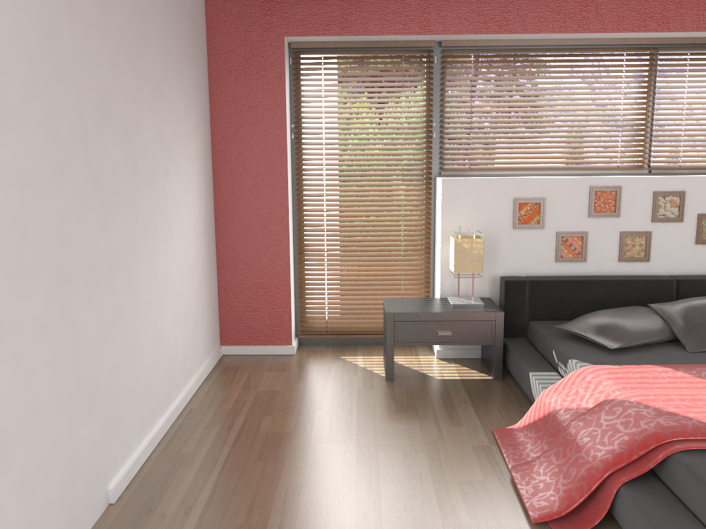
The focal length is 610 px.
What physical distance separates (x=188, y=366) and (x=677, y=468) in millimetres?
2463

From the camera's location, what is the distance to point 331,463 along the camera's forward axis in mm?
2676

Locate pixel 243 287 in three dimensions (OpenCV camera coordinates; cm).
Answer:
(-74, 16, 417)

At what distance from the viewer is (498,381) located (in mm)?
3668

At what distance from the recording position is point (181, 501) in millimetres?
2380

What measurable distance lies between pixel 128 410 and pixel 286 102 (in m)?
2.24

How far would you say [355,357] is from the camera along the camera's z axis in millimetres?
4136

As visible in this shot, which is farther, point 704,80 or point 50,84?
point 704,80

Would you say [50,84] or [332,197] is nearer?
[50,84]

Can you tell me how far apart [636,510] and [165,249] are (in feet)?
7.61

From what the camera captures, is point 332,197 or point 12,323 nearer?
point 12,323

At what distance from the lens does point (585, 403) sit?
8.67 ft

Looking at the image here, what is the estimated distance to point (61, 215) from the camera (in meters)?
2.00

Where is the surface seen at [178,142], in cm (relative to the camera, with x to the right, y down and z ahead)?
(-94, -65, 329)

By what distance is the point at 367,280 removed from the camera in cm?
432

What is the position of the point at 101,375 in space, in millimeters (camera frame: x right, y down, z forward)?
(-947, 419, 2298)

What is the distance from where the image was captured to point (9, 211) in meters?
1.71

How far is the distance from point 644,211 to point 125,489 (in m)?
3.41

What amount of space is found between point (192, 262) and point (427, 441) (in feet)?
5.50

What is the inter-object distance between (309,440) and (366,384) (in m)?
0.80

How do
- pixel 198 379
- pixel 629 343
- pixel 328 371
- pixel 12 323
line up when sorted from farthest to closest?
pixel 328 371
pixel 198 379
pixel 629 343
pixel 12 323

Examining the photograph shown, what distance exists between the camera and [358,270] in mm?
4309

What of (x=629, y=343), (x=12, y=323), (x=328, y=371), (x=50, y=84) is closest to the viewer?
(x=12, y=323)
